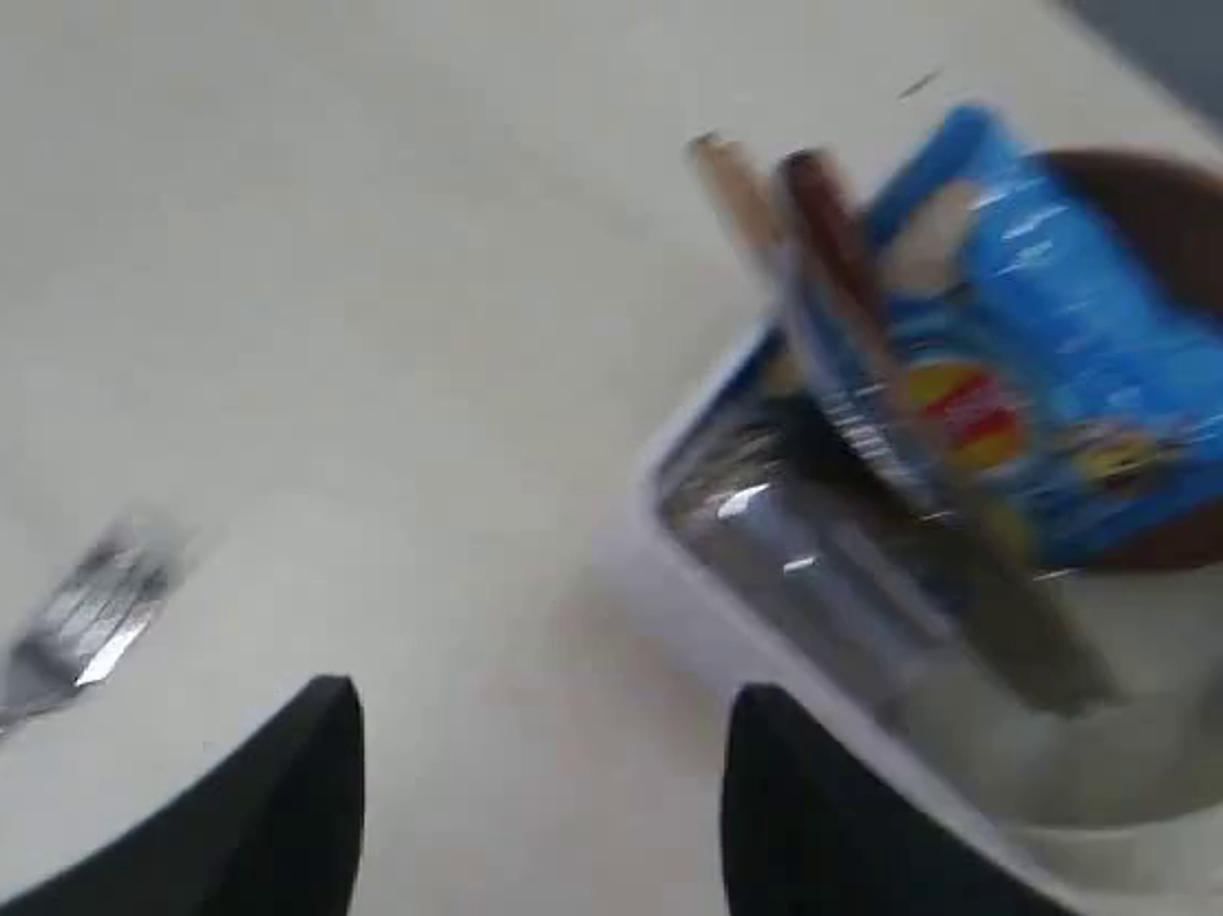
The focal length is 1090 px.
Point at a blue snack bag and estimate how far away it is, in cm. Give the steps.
Pixel: (1073, 387)
Edge pixels: (906, 167), (1184, 513)
Size in the image = sqrt((1184 - 906)^2 + (513 - 167)^2) = 444 px
Real size: about 12.4 cm
Distance from the camera = focal length * real size / size in the image = 1090 * 12.4 / 444 = 30.4 cm
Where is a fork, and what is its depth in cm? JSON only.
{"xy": [102, 608], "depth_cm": 33.0}
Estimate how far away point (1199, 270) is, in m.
0.28
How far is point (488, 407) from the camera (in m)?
0.37
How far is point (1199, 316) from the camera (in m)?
0.28
